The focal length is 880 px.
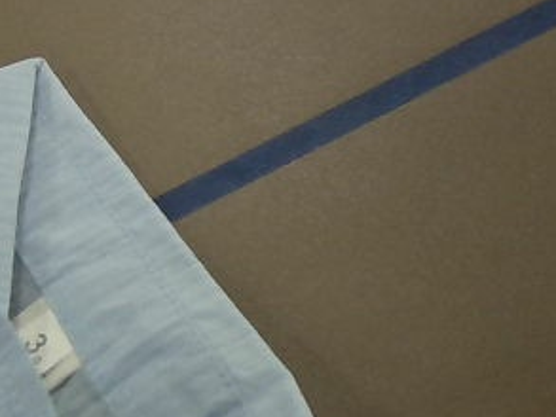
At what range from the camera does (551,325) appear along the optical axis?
0.225m

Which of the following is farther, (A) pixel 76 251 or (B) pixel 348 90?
(B) pixel 348 90

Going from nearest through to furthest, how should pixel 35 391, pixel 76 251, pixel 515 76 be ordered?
pixel 35 391 → pixel 76 251 → pixel 515 76

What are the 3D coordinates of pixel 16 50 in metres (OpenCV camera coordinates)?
(-0.088, -0.054, 0.288)

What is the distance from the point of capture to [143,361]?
219mm

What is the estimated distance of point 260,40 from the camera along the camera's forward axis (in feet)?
0.915

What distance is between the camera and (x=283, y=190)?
25.0 centimetres

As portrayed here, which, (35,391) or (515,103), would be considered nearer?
(35,391)

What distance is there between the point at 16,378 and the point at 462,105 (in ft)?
0.477

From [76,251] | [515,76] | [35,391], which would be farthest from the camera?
[515,76]

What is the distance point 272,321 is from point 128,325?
3.8 cm

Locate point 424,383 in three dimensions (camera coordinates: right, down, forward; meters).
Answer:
(0.035, 0.043, 0.220)

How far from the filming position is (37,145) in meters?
0.258

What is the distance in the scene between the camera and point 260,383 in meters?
0.210

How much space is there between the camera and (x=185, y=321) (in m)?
0.223

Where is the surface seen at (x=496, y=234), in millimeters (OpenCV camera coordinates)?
(56, 7, 238)

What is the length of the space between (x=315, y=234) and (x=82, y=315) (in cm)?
6.7

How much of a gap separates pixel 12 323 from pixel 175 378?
4.9cm

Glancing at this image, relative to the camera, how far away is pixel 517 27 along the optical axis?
27.2cm

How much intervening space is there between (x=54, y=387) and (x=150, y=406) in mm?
27

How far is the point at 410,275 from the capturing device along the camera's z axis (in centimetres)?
23.4
